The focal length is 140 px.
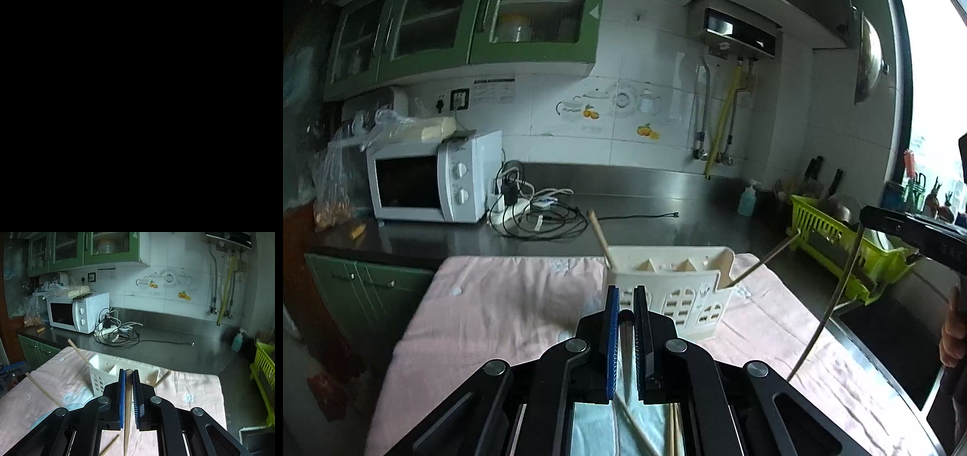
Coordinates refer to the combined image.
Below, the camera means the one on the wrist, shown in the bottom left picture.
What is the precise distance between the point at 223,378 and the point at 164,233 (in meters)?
1.00

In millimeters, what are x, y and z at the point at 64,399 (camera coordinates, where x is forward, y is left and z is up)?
(394, 247, -195)

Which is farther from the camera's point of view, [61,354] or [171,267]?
[171,267]

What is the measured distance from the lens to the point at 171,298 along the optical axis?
3.216 feet

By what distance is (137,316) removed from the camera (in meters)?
1.10

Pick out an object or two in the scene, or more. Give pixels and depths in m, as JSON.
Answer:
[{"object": "chopstick", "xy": [42, 389], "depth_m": 0.393}]

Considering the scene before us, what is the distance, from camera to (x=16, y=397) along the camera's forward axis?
0.34 metres

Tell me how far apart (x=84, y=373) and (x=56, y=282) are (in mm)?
944

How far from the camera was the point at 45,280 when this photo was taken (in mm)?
1009

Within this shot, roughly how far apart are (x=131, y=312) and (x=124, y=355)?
1.662ft

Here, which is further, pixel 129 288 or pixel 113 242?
pixel 129 288

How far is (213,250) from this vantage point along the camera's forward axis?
70.6 cm

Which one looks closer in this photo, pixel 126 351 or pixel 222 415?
pixel 222 415

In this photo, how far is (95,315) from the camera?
89.4cm

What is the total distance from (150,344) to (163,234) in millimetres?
817

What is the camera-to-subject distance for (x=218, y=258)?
721mm

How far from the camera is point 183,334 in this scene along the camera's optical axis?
39.01 inches

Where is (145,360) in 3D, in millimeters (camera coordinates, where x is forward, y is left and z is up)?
(675, -43, -81)
